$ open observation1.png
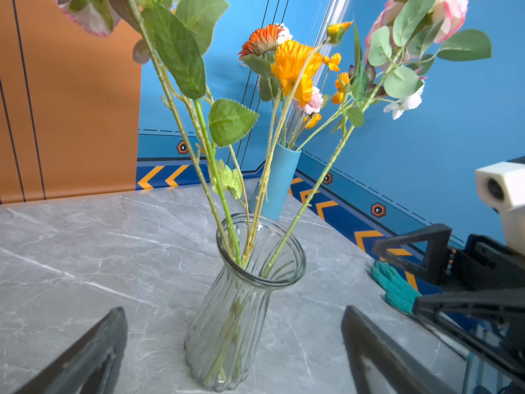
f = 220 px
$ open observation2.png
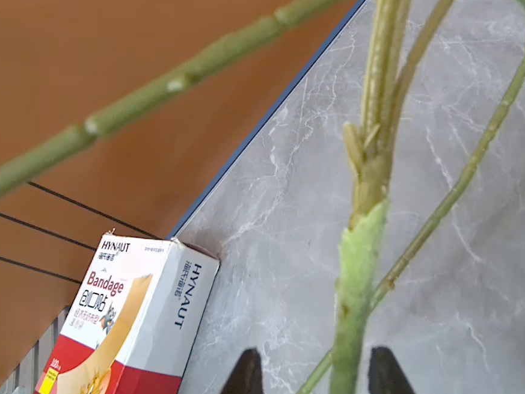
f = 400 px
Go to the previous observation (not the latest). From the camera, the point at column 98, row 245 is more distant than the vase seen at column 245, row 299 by 16.3 cm.
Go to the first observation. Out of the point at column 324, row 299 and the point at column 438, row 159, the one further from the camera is the point at column 438, row 159.
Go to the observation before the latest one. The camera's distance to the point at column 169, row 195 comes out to 61.7 cm.
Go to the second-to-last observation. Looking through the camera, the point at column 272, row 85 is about 53.7 cm away.
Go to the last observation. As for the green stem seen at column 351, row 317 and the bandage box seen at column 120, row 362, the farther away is the bandage box.
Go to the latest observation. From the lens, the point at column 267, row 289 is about 28.2 cm away.
